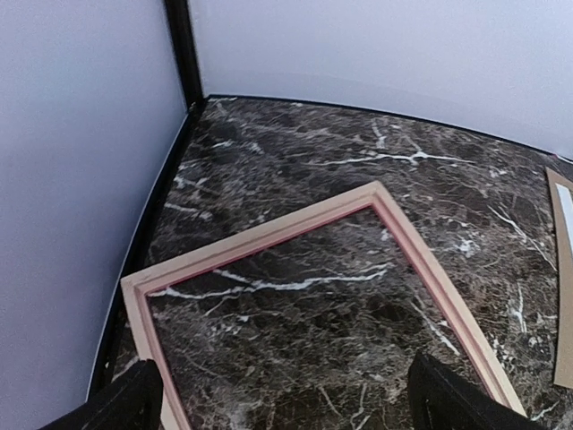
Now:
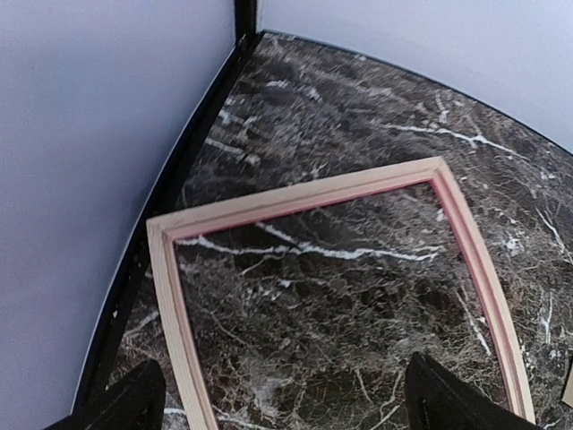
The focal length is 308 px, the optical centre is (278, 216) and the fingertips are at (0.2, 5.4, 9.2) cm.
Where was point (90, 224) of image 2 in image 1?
[77, 287]
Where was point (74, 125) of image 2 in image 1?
[52, 204]
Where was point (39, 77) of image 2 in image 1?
[18, 168]
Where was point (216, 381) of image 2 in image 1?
[194, 410]
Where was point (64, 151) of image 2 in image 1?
[46, 226]
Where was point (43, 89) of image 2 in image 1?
[22, 177]
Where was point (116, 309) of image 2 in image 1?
[108, 361]
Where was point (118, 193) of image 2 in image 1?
[96, 259]
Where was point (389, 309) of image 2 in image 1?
[343, 328]
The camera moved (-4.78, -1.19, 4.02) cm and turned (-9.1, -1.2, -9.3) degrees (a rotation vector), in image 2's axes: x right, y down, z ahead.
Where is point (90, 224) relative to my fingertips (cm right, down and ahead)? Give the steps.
In image 1: (77, 287)
Lens distortion: too large to triangulate
Depth ≈ 23.6 cm
Right of the camera ≈ -16.5 cm
Down from the camera ≈ 0.7 cm
From the fingertips = (right, down, depth) − fingertips = (-16.5, 0.7, 23.6) − (0.2, 5.4, 9.2) = (-16.7, -4.7, 14.4) cm
If I closed now, would that point be between the fingertips? no
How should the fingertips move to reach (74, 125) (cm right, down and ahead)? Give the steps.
In image 1: (52, 204)
Lens distortion: too large to triangulate
Depth ≈ 18.5 cm
Right of the camera ≈ -15.0 cm
Down from the camera ≈ -6.6 cm
From the fingertips = (right, down, depth) − fingertips = (-15.0, -6.6, 18.5) − (0.2, 5.4, 9.2) = (-15.2, -12.0, 9.3) cm
If I closed now, would that point be between the fingertips? no
